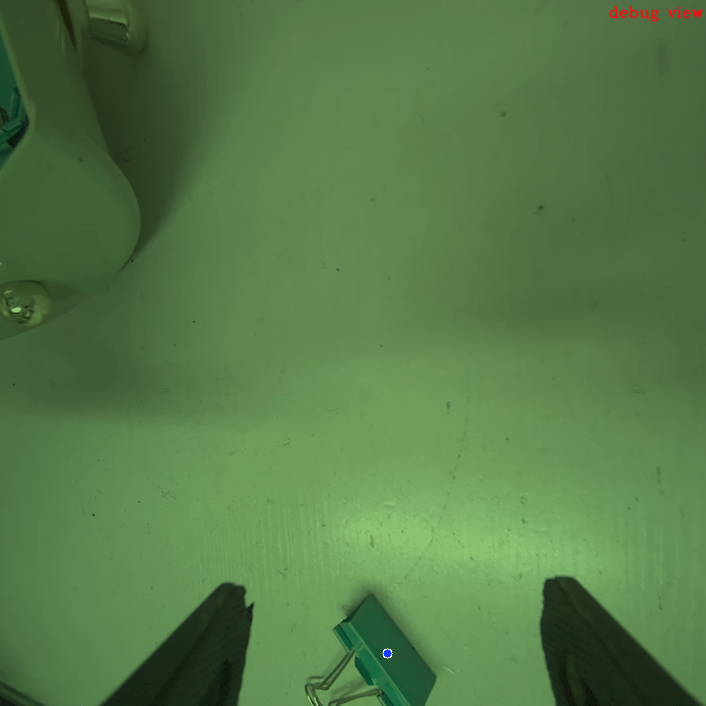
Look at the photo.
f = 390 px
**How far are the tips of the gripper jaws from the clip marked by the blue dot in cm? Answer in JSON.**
{"answer_cm": 11.9}

